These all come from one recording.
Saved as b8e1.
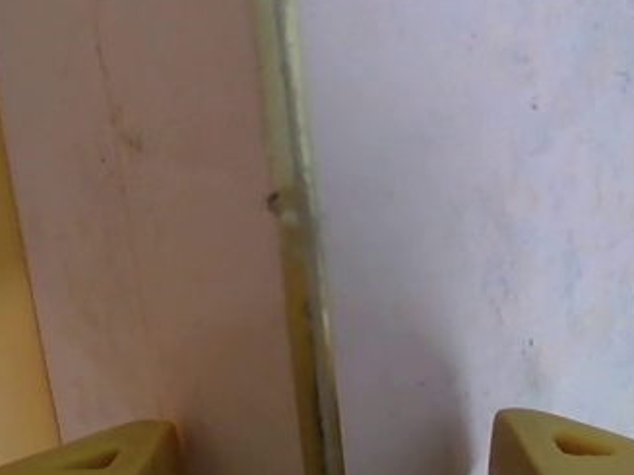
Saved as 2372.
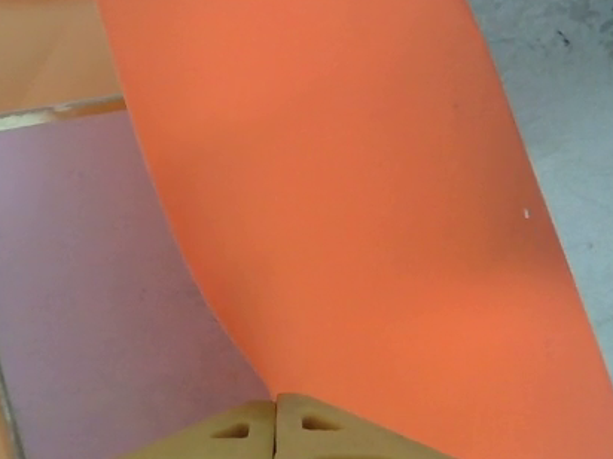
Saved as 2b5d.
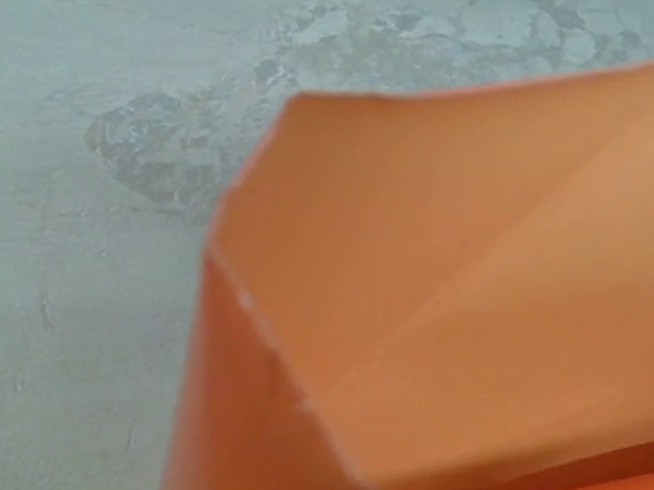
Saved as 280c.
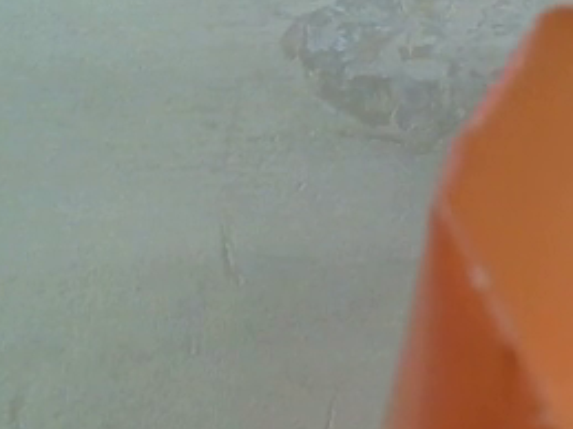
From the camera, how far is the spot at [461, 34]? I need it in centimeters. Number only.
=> 35.0
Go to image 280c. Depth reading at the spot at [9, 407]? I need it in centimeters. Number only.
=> 25.5
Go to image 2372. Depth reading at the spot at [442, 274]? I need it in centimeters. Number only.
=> 14.7
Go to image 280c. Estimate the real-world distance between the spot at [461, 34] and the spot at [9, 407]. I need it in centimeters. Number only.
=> 21.7
